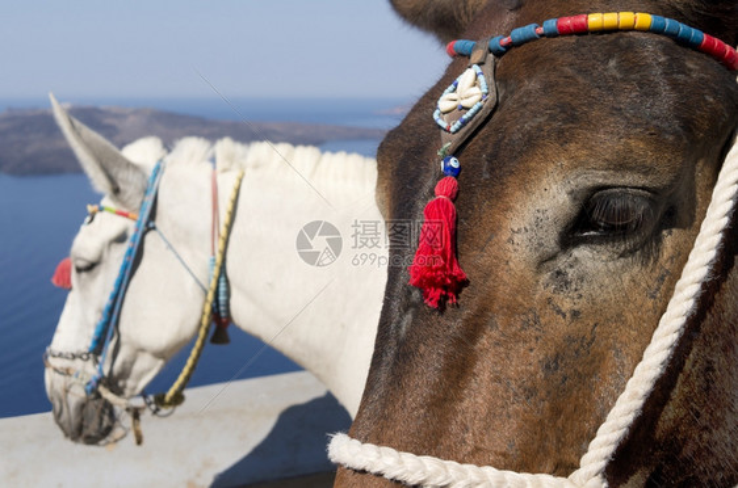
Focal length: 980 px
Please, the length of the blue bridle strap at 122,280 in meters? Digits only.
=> 0.37
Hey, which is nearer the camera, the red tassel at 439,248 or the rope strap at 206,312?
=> red tassel
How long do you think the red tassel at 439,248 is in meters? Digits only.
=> 0.12
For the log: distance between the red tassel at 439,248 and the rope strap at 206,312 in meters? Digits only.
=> 0.67
